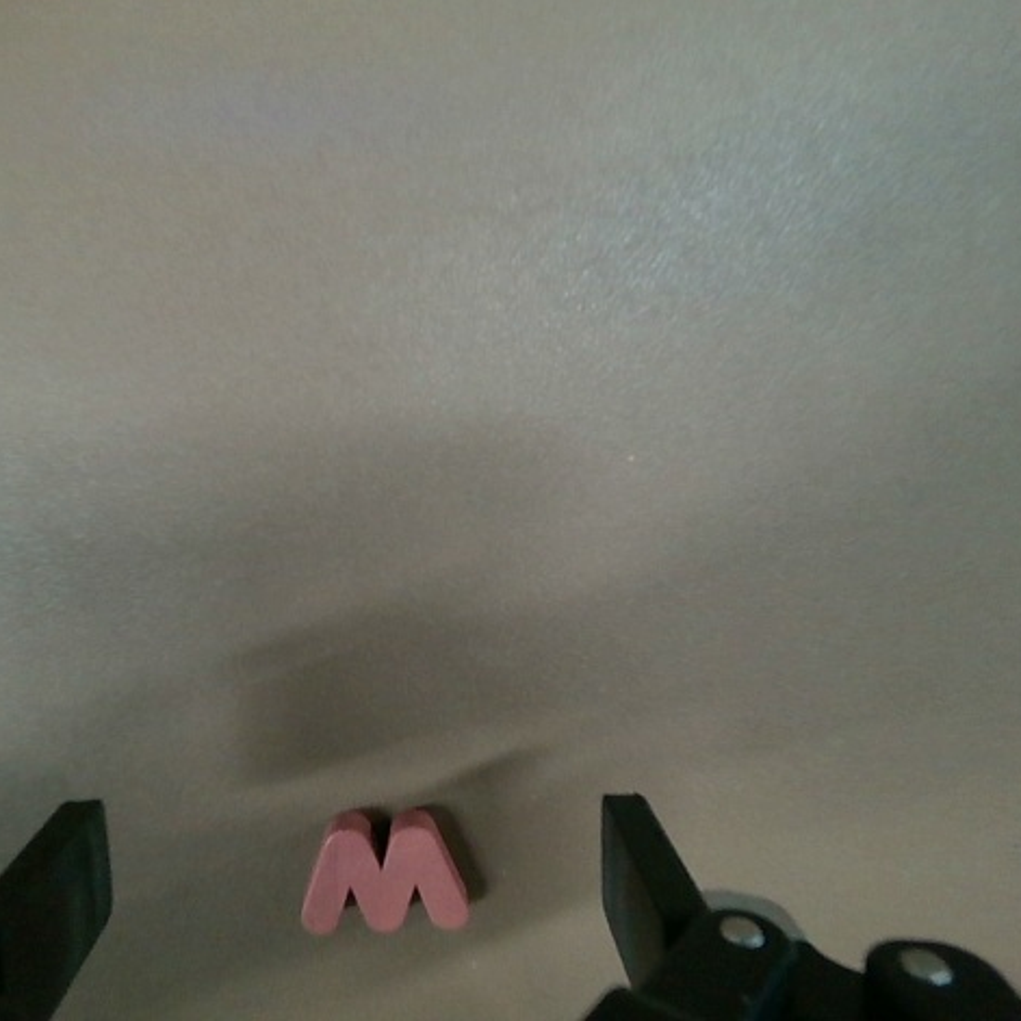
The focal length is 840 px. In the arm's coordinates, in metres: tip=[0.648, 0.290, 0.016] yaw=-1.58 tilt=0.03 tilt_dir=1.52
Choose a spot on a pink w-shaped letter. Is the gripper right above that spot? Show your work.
Pink w-shaped letter: pixel (419, 863)
Going straight down, the gripper lands at: (364, 769)
Gap right in the image ≈ 0.012 m
Gap up in the image ≈ -0.018 m
Image right, in the arm's axes = (cos(yaw), sin(yaw)) = (cos(-1.58), sin(-1.58)) = (-0.009, -1.000)
Image up, in the arm's axes = (-sin(yaw), cos(yaw)) = (1.000, -0.009)
Move = gap right × image right + gap up × image up = 0.012 × (-0.009, -1.000) + (-0.018) × (1.000, -0.009) = (-0.018, -0.012) m
Goal = tip + move = (0.648, 0.290) + (-0.018, -0.012) = (0.630, 0.278) m
Length of the move = √((-0.018)² + (-0.012)²) = 0.022 m
Lined up (within 0.02 m)? 0.022 ≥ 0.02, so no
